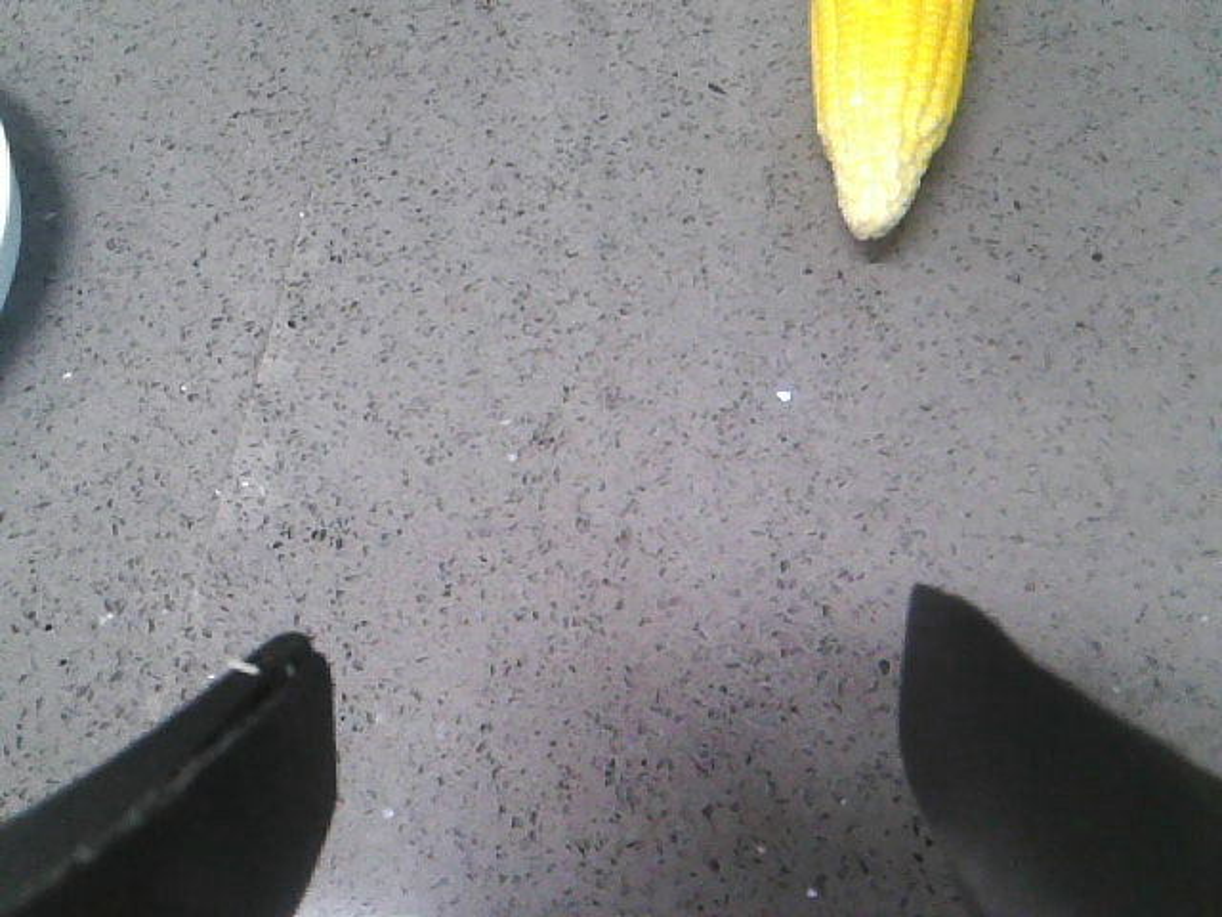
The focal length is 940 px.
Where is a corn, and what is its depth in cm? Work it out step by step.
Pixel: (888, 58)
Edge pixels: (818, 119), (951, 119)
Size in the image = 951 - 818 = 133 px
Actual size ~ 3.6 cm
Distance = focal length * actual size / size in the image = 940 * 3.6 / 133 = 25.4 cm
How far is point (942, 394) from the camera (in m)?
0.261
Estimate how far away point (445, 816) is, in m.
0.220
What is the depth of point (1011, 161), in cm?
29.4
